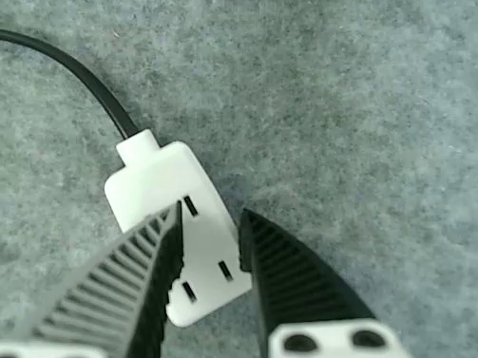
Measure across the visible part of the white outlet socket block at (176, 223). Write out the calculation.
Physical size ≈ 5.8 cm
Endpoints: (129, 138), (222, 306)
Size in pixels = sqrt((222 - 129)^2 + (306 - 138)^2) = 192 px
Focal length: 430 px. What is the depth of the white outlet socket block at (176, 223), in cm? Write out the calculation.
Distance = focal length * physical size / size in pixels = 430 * 5.8 / 192 = 13.0 cm
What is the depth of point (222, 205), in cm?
13.1
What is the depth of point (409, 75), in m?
0.153
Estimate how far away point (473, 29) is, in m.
0.157
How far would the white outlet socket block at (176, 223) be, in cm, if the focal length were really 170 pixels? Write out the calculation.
Distance = focal length * physical size / size in pixels = 170 * 5.8 / 192 = 5.1 cm
